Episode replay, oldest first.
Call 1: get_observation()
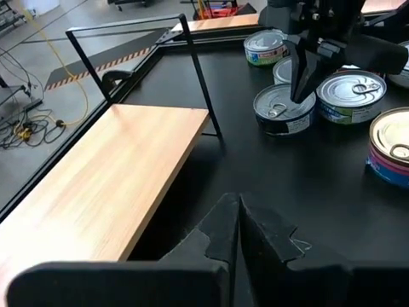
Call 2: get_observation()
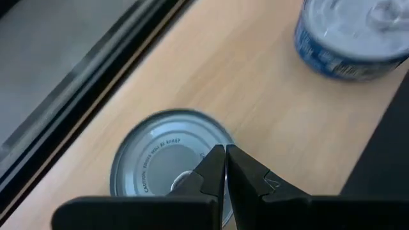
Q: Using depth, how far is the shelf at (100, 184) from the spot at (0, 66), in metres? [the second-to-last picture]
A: 4.062
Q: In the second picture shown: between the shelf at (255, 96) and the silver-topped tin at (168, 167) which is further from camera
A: shelf
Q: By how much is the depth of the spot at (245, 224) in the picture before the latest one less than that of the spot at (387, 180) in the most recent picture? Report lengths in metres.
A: 0.082
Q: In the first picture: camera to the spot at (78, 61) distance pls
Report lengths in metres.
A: 3.328
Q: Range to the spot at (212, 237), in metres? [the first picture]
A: 0.068
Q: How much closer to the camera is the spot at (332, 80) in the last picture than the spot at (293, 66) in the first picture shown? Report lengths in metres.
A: 0.197
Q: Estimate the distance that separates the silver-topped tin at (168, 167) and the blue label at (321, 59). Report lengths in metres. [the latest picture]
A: 0.135
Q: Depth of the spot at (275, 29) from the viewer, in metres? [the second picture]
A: 0.180
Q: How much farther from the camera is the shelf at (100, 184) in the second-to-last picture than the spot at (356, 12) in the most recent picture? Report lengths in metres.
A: 0.215
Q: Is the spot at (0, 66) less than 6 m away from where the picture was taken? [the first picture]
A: Yes.
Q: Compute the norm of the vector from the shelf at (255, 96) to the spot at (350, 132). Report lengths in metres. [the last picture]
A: 0.070
